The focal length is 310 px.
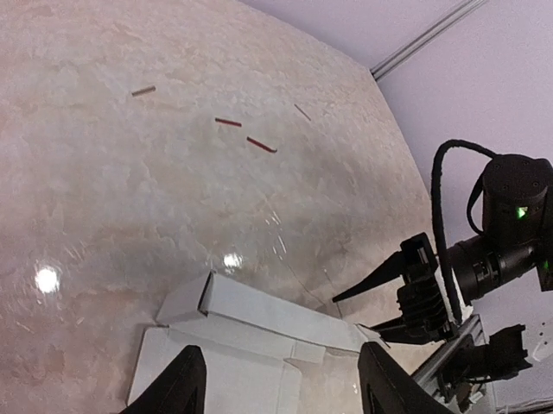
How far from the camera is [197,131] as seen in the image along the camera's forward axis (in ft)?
1.025

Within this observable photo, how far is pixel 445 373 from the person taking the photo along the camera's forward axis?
0.407 m

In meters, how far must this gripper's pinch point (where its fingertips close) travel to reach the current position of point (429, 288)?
0.119

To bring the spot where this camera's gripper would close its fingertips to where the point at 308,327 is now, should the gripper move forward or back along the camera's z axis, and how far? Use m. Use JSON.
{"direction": "forward", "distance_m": 0.088}

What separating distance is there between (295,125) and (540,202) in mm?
331

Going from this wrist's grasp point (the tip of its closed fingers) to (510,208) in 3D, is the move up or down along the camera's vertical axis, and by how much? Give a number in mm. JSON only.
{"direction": "up", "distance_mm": 50}

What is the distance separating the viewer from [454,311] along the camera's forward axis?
0.170 meters

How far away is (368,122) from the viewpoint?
603 millimetres

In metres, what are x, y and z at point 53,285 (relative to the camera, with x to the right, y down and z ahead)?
(-0.160, 0.055, 0.172)

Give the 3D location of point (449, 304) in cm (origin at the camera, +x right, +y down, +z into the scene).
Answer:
(11.1, 6.2, 16.8)

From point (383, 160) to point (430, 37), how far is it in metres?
0.468

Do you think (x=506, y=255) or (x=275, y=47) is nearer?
(x=506, y=255)

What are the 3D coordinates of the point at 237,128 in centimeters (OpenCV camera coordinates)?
(-4.8, -9.3, 35.2)

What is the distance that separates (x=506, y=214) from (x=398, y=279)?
10.43 inches

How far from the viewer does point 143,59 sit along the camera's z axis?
0.303m

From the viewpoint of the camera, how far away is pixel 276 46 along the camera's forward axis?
0.502m

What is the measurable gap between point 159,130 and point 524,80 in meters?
0.779

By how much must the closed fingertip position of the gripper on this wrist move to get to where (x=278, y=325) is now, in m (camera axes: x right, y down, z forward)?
(-0.001, 0.019, 0.078)

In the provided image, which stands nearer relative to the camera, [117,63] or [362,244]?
[117,63]

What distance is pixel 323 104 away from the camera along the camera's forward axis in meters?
0.511

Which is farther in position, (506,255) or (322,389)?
(322,389)

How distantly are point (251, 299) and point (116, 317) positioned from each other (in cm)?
10.9

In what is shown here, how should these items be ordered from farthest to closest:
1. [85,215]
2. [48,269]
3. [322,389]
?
1. [322,389]
2. [85,215]
3. [48,269]

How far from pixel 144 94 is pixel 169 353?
0.826 ft

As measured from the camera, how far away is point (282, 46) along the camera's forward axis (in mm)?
516

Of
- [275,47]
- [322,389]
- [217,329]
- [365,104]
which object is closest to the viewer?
[217,329]

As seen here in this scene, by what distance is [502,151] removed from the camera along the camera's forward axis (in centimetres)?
57.9
